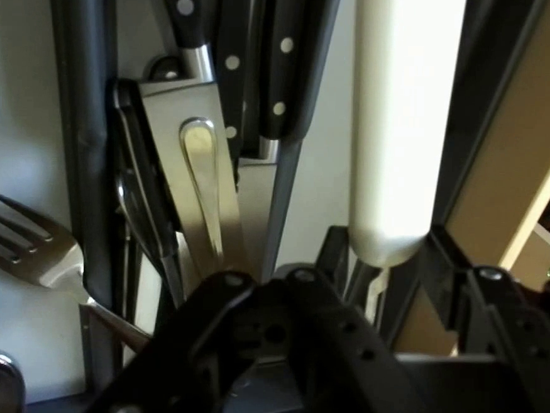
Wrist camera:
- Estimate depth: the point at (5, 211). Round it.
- 10 in.
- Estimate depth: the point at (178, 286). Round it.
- 11 in.
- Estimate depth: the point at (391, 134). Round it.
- 5 in.
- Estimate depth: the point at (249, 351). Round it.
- 4 in.
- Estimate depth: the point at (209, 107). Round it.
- 9 in.
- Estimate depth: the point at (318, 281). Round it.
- 5 in.
